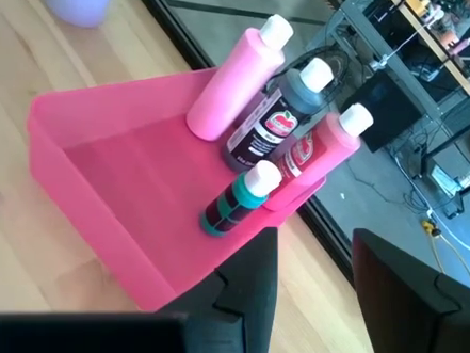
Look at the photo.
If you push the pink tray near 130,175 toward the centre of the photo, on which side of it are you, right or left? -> left
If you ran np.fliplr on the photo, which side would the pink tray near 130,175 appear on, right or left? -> right
